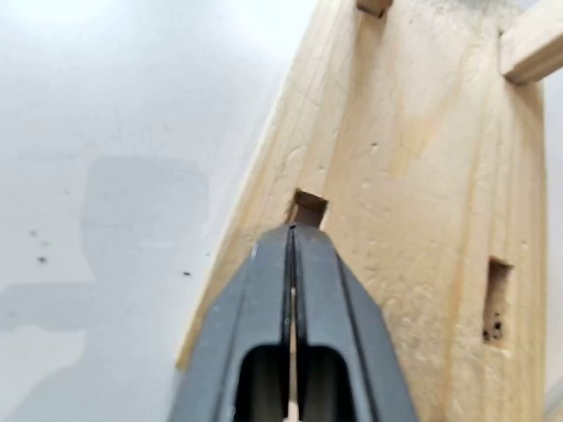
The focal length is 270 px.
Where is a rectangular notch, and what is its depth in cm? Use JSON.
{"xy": [499, 270], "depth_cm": 11.5}
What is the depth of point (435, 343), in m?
0.101
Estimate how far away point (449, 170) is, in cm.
11.9
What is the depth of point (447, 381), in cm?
9.9
